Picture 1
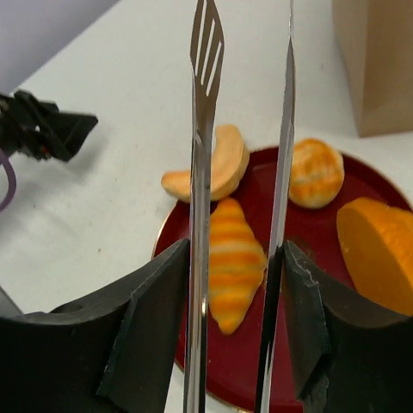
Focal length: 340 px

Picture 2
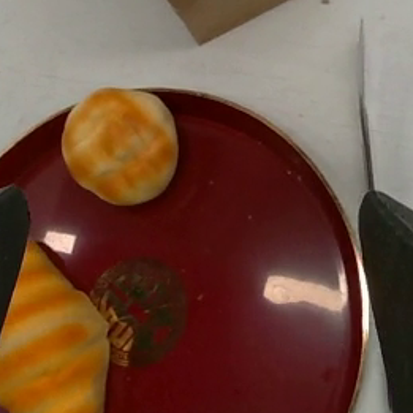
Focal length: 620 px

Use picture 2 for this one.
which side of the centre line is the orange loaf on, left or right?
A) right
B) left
B
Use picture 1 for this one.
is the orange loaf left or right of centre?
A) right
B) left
A
